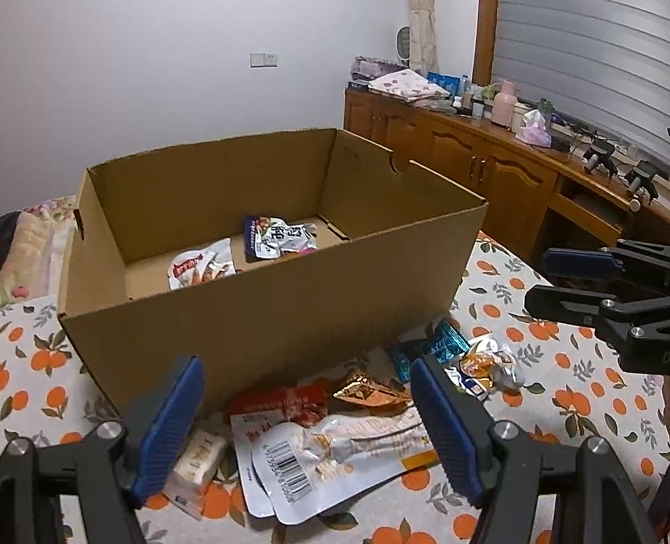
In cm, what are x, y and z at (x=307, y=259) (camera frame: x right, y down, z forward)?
(-1.4, -0.6, 18.2)

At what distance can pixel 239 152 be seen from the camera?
0.36 meters

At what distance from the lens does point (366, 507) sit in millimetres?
182

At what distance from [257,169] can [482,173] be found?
4.393ft

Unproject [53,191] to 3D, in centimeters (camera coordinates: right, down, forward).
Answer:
(-162.5, -47.0, 148.6)

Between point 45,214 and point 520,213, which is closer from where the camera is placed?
point 45,214

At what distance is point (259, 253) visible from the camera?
0.38m

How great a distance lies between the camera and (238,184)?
1.258ft

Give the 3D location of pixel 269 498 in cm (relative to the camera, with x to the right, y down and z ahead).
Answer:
(-3.6, 13.4, 17.0)

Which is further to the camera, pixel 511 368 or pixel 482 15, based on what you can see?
pixel 482 15

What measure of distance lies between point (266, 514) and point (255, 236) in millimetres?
297

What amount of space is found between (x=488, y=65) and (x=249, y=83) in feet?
4.66

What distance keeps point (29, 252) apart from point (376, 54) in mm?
2329

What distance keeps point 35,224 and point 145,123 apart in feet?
3.74

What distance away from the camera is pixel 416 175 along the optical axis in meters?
0.33

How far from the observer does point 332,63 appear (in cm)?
197.5

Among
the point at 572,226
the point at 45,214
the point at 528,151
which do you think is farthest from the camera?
the point at 572,226

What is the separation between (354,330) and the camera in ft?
0.84

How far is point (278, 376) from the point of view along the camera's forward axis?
0.24 metres

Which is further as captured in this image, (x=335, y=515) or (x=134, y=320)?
(x=335, y=515)

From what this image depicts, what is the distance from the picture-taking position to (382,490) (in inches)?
7.57

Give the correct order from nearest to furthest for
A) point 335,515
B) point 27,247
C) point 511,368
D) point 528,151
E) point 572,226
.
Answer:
point 335,515 < point 511,368 < point 27,247 < point 528,151 < point 572,226

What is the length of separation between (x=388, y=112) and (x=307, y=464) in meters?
2.00
